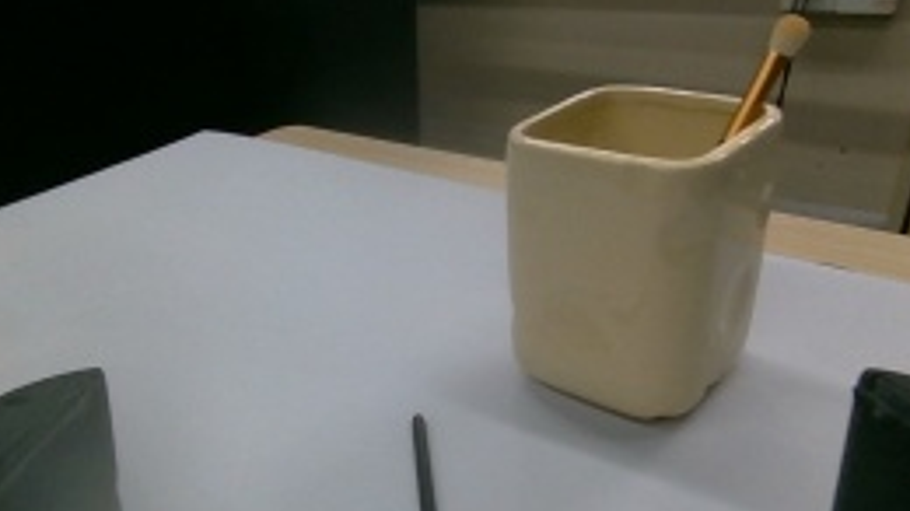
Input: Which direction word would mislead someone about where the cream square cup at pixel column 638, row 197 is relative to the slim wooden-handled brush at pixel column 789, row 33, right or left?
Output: right
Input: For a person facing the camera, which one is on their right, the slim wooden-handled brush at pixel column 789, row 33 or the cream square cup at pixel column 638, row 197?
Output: the cream square cup
